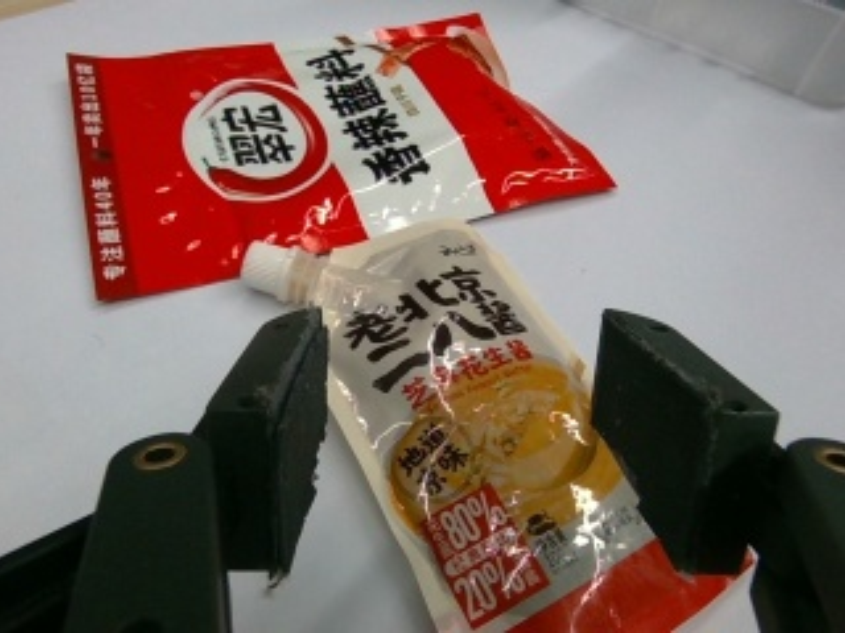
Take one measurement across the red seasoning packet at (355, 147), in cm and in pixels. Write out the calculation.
Real size: about 21.7 cm
Opposite edges: (84, 179), (556, 125)
Size in the image = sqrt((556 - 84)^2 + (179 - 125)^2) = 475 px
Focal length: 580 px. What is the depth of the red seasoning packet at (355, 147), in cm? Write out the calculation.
Distance from the camera = focal length * real size / size in the image = 580 * 21.7 / 475 = 26.5 cm
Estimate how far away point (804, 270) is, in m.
0.252
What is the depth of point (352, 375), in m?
0.182
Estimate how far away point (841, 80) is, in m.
0.335
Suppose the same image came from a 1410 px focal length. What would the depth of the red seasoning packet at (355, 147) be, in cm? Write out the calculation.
Distance from the camera = focal length * real size / size in the image = 1410 * 21.7 / 475 = 64.4 cm
